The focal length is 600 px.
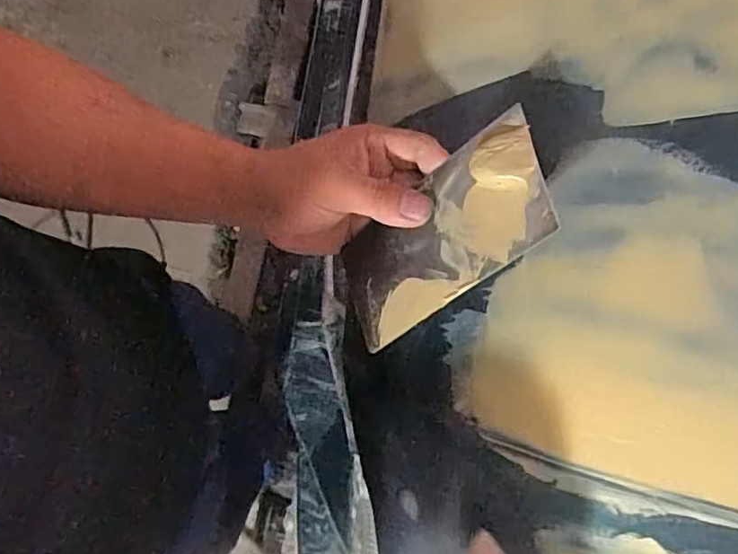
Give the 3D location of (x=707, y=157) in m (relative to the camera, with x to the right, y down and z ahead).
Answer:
(0.172, -0.061, 0.298)

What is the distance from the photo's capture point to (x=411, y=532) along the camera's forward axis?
0.356m

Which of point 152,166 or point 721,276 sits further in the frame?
point 152,166

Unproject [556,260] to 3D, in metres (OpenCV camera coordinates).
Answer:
(0.098, -0.008, 0.310)

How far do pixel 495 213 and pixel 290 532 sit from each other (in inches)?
45.18

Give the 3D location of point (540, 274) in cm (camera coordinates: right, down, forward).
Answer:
(9.1, -0.1, 31.4)

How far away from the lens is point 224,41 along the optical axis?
151.3cm

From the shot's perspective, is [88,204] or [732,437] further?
[88,204]

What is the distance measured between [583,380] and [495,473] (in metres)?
0.067

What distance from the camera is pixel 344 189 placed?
0.338 meters

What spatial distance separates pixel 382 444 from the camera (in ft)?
1.212

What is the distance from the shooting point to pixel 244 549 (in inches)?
50.31

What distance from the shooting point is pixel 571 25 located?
0.337m

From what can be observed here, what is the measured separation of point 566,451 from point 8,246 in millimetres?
379

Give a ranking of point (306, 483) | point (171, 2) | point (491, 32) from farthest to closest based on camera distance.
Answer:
1. point (171, 2)
2. point (306, 483)
3. point (491, 32)

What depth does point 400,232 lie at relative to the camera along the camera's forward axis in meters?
0.343

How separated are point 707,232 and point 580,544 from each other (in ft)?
0.544

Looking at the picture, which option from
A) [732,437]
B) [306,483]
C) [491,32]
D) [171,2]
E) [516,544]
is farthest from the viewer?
[171,2]

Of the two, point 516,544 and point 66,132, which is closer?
point 516,544

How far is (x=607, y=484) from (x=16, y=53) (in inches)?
15.44

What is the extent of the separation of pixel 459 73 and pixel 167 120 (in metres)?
0.179

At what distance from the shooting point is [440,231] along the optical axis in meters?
0.324

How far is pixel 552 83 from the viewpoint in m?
0.333
